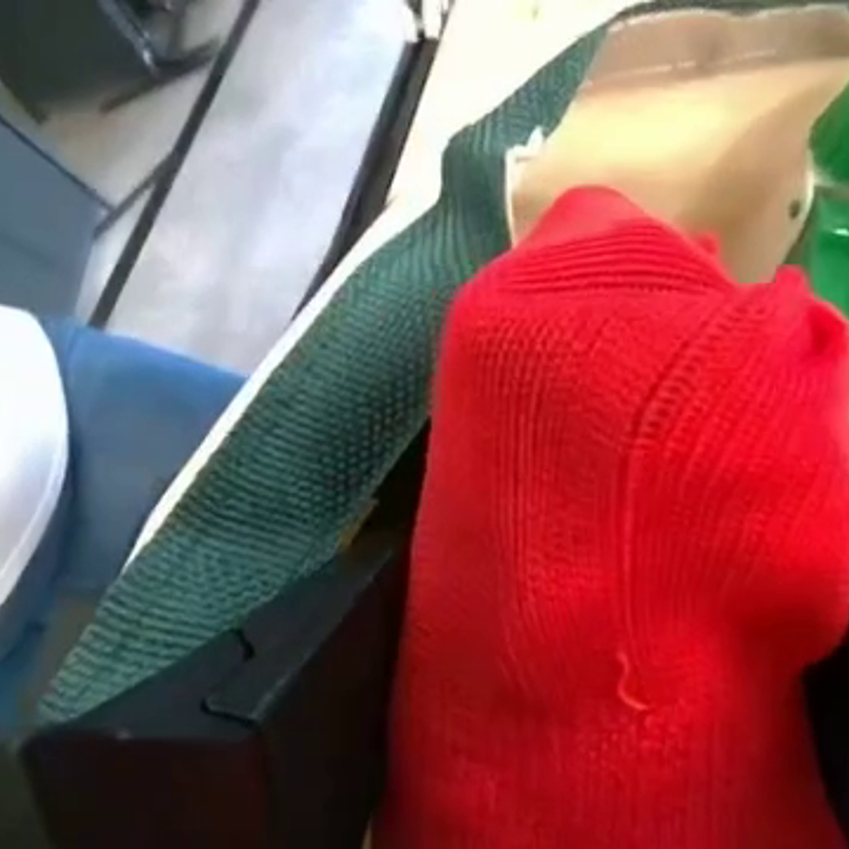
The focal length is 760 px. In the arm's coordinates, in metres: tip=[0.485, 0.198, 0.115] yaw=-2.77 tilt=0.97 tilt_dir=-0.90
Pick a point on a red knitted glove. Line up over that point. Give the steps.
Red knitted glove: pixel (630, 520)
Where the gripper would land: (600, 551)
Error right in the image ≈ 0.013 m
Error up in the image ≈ -0.008 m, ignoring height (the point only appears above the landing spot because of the viewpoint)
Image right, in the arm's axes = (cos(yaw), sin(yaw)) = (cos(-2.77), sin(-2.77)) = (-0.932, -0.363)
Image up, in the arm's axes = (-sin(yaw), cos(yaw)) = (0.363, -0.932)
Move = error right × image right + error up × image up = 0.013 × (-0.932, -0.363) + (-0.008) × (0.363, -0.932) = (-0.015, 0.003) m
New position = tip + move = (0.485, 0.198) + (-0.015, 0.003) = (0.470, 0.201) m
Distance to move = √((-0.015)² + 0.003²) = 0.015 m
Lined up already (within 0.02 m)? 0.015 < 0.02, so yes
